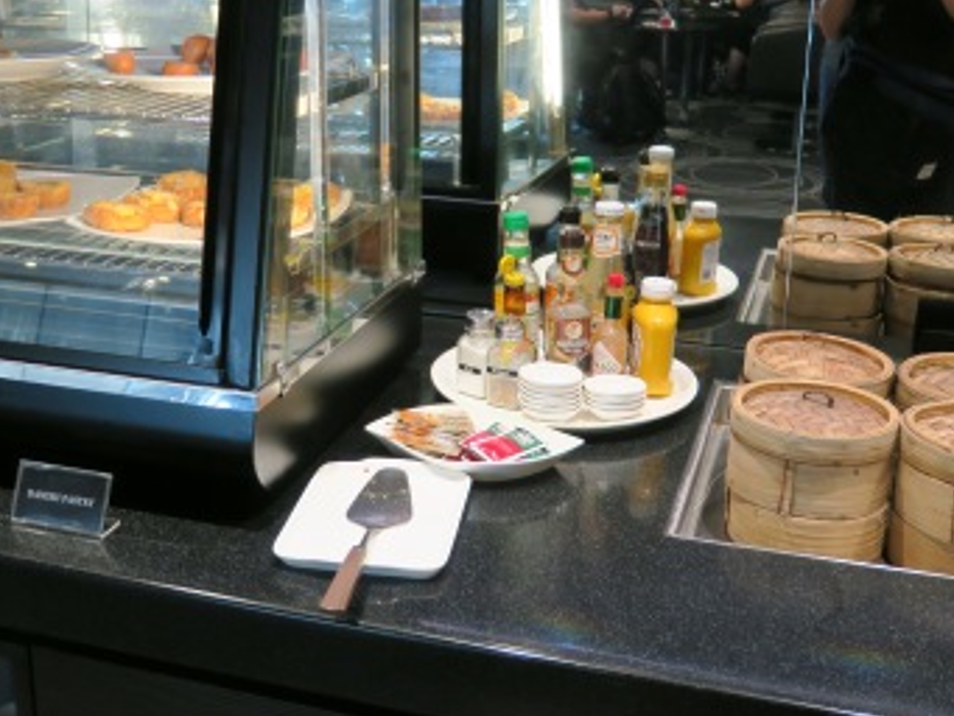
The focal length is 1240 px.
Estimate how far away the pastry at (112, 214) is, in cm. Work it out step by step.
Edges: (82, 216), (147, 216)
Physical size: about 9.9 cm
Apparent size = 147 - 82 = 65 px
Depth = focal length * physical size / apparent size = 1240 * 9.9 / 65 = 188.9 cm
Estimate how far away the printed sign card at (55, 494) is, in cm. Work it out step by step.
Edges: (13, 490), (109, 507)
Physical size: about 12.7 cm
Apparent size = sqrt((109 - 13)^2 + (507 - 490)^2) = 97 px
Depth = focal length * physical size / apparent size = 1240 * 12.7 / 97 = 162.4 cm
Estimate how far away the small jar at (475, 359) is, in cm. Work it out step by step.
Edges: (479, 308), (468, 396)
Physical size: about 14.2 cm
Apparent size = sqrt((479 - 468)^2 + (396 - 308)^2) = 89 px
Depth = focal length * physical size / apparent size = 1240 * 14.2 / 89 = 197.8 cm
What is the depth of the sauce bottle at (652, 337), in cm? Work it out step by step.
Edges: (655, 276), (654, 399)
Physical size: about 19.0 cm
Apparent size = sqrt((655 - 654)^2 + (399 - 276)^2) = 123 px
Depth = focal length * physical size / apparent size = 1240 * 19.0 / 123 = 191.5 cm
